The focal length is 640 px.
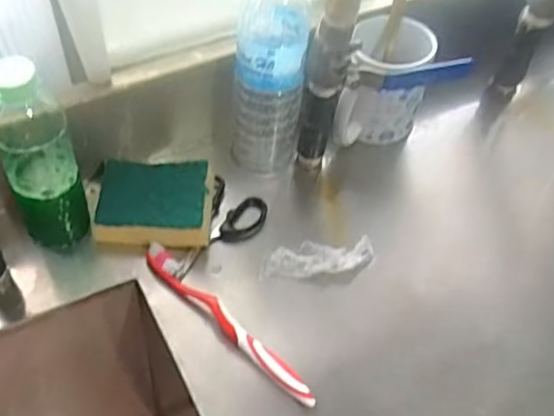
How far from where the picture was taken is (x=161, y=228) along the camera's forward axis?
21.13 inches

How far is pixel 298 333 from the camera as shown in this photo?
0.518 metres

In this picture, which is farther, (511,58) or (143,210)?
(511,58)

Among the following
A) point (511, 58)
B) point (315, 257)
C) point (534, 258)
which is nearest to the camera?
point (315, 257)

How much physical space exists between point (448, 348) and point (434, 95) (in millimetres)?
309

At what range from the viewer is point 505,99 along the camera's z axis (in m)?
0.712

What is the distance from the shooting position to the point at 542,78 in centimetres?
87.4

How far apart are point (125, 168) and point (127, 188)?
0.020 m

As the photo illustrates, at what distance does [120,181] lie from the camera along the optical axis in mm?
558

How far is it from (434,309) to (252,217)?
0.175m

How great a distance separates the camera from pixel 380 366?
0.506 metres

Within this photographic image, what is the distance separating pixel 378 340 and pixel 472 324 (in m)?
0.079

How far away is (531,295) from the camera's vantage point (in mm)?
568

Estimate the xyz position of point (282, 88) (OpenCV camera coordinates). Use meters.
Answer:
(0.004, -0.100, 0.534)

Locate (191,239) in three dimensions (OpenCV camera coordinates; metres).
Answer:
(-0.073, 0.027, 0.540)

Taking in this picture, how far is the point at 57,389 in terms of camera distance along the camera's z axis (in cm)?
76.1

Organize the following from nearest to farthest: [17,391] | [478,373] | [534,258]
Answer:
1. [478,373]
2. [534,258]
3. [17,391]

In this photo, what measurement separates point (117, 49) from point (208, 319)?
0.945 feet

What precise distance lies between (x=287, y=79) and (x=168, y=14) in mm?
180

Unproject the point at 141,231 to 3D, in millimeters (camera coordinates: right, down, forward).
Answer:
(-116, 20, 536)

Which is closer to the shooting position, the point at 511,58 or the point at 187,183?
the point at 187,183

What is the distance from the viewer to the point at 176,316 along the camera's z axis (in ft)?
1.701

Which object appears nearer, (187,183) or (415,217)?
(187,183)
